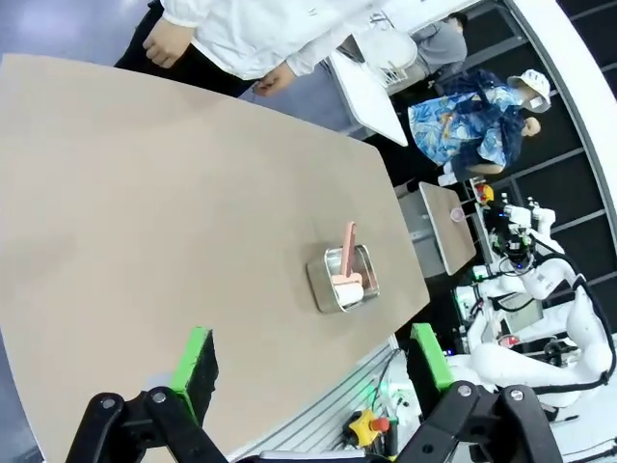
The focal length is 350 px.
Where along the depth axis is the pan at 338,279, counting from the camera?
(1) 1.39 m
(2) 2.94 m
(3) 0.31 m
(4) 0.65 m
4
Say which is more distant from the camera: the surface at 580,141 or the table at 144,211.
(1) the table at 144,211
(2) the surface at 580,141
2
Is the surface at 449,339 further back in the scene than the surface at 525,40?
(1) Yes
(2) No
2
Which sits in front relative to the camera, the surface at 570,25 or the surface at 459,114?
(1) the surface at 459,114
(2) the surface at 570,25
1
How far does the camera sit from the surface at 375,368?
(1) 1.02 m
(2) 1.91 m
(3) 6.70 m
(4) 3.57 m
1
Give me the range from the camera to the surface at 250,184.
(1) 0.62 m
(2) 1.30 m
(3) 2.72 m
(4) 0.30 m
1
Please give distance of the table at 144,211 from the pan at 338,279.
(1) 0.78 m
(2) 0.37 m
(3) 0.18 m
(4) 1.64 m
2
